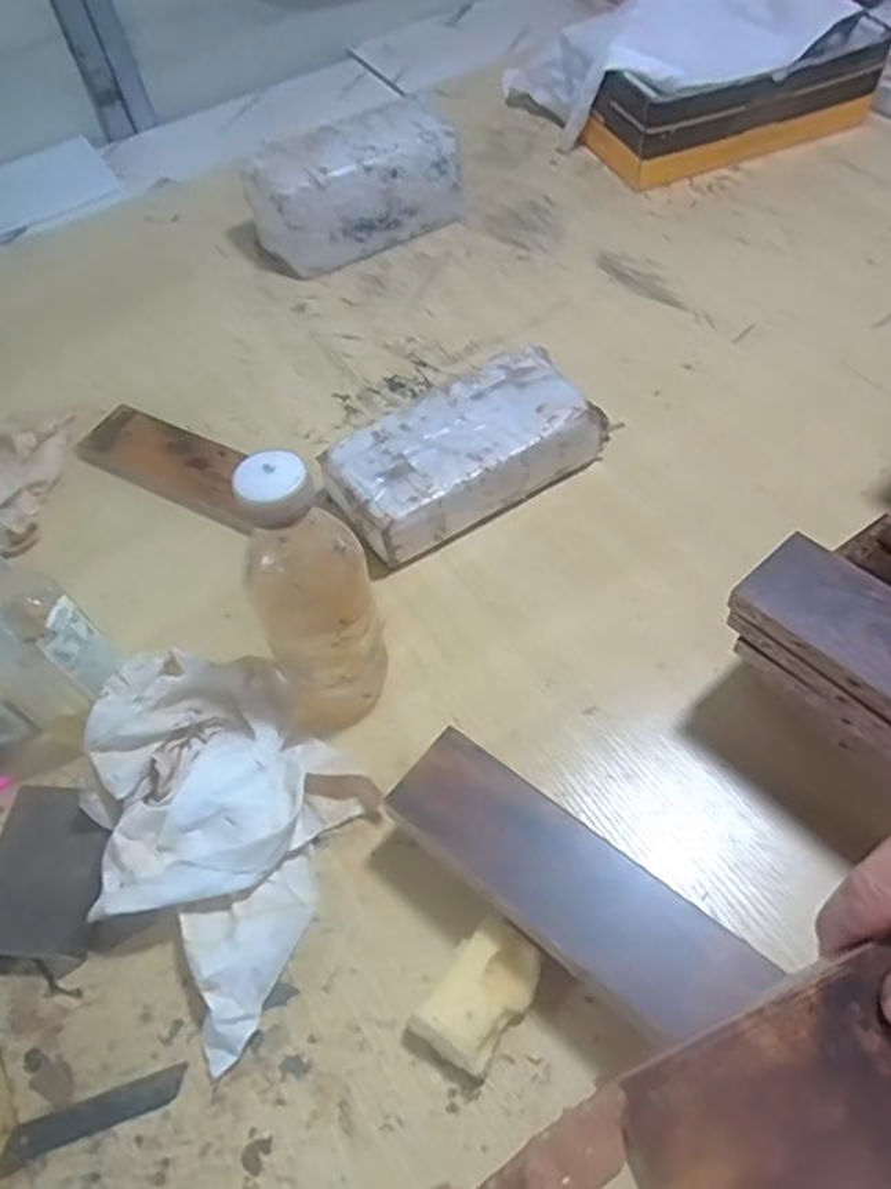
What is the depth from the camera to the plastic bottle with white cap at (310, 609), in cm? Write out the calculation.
Edge pixels: (272, 450), (340, 730)
Real span across the line of sight ≈ 17.5 cm
Span in pixels = √((340 − 272)² + (730 − 450)²) = 288 px
Focal length ≈ 790 px
Depth = focal length × real span / span in pixels = 790 × 17.5 / 288 = 48.0 cm
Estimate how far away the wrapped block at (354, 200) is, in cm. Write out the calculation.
Edge pixels: (254, 226), (459, 154)
Real span across the line of sight ≈ 23.5 cm
Span in pixels = √((459 − 254)² + (226 − 154)²) = 217 px
Depth = focal length × real span / span in pixels = 790 × 23.5 / 217 = 85.6 cm
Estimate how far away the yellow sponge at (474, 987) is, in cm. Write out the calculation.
Edge pixels: (522, 935), (440, 1058)
Real span across the line of sight ≈ 8.1 cm
Span in pixels = √((522 − 440)² + (1058 − 935)²) = 148 px
Depth = focal length × real span / span in pixels = 790 × 8.1 / 148 = 43.2 cm
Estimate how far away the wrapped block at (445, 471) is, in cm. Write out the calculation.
Edge pixels: (345, 517), (579, 390)
Real span across the line of sight ≈ 21.7 cm
Span in pixels = √((579 − 345)² + (517 − 390)²) = 266 px
Depth = focal length × real span / span in pixels = 790 × 21.7 / 266 = 64.4 cm
